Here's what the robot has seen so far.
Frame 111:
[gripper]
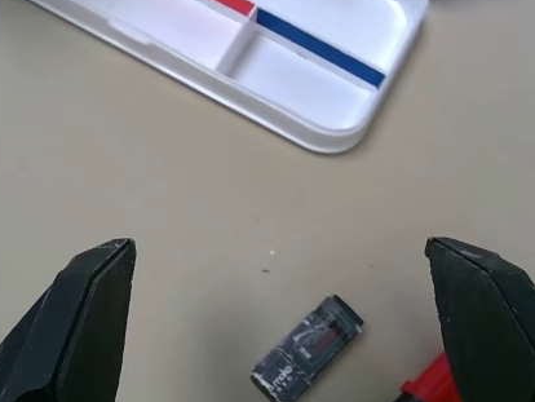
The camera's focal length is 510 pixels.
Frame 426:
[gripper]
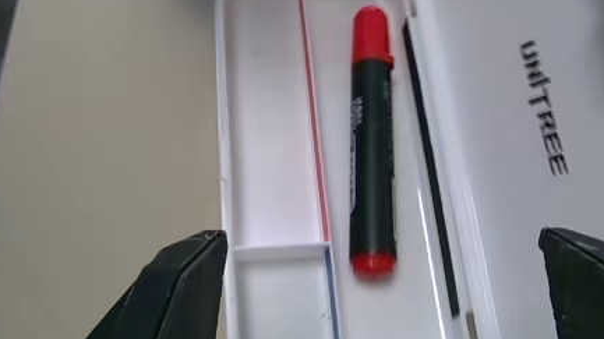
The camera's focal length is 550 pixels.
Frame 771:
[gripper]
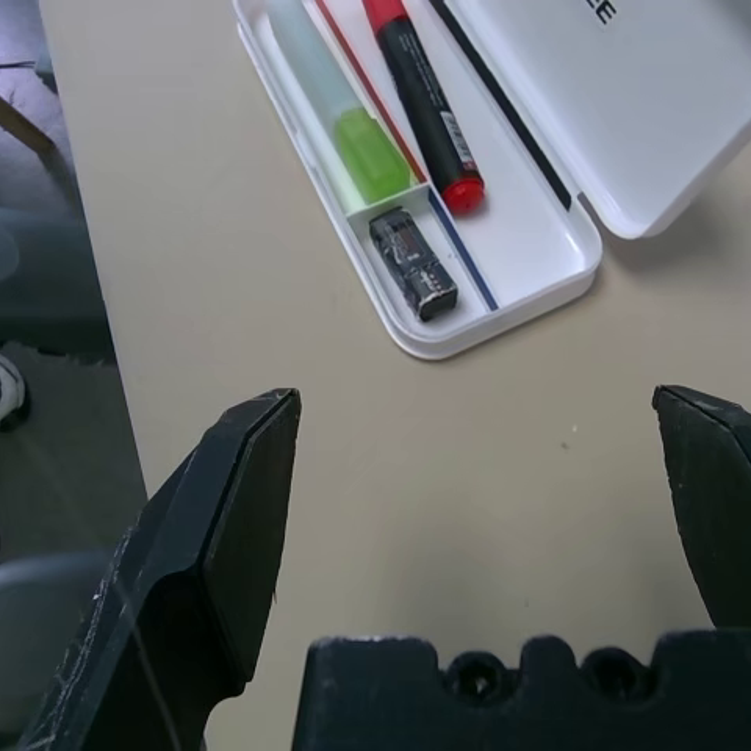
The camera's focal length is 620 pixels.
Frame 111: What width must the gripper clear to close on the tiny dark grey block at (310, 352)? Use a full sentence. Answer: To fit around the tiny dark grey block at (310, 352), the fingers should spread 1.8 centimeters.
